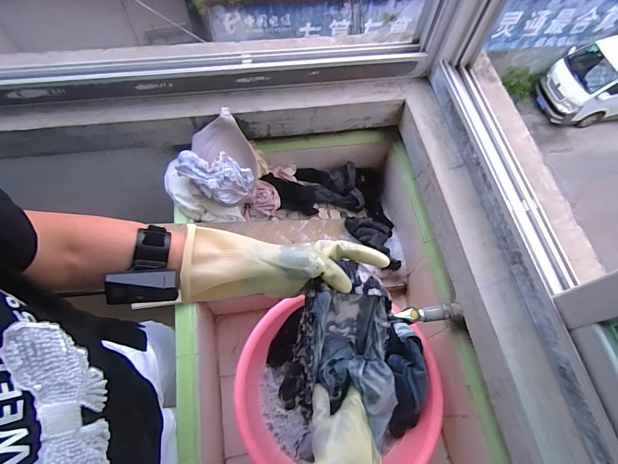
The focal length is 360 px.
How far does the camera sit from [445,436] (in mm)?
783

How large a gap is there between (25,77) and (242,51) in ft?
1.418

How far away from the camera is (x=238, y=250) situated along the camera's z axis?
441 millimetres

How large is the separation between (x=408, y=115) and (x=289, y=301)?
18.85 inches

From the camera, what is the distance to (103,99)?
2.426 feet

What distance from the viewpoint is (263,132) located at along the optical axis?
805 mm

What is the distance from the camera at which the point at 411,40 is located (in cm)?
83.5

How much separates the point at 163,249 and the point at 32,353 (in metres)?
0.173

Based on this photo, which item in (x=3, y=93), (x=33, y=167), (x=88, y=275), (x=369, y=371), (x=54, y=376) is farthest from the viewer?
(x=33, y=167)

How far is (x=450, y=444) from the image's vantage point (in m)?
0.772

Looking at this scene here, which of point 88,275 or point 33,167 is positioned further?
point 33,167

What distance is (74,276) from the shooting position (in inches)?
14.88

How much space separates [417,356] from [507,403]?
0.167m

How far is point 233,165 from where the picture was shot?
0.728 meters

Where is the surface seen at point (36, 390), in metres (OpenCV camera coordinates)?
(-0.182, 0.106, 0.239)

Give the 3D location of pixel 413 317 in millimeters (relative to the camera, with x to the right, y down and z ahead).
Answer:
(178, 145, 609)

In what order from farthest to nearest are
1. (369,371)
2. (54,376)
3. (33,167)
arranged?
1. (33,167)
2. (369,371)
3. (54,376)

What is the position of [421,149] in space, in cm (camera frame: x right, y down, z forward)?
(23.1, -16.8, 73.4)

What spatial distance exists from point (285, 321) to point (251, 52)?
581 millimetres

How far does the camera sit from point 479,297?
599mm

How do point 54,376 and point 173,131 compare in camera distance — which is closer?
point 54,376

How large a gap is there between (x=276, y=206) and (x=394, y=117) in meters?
0.343

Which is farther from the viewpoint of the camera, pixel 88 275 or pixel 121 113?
pixel 121 113
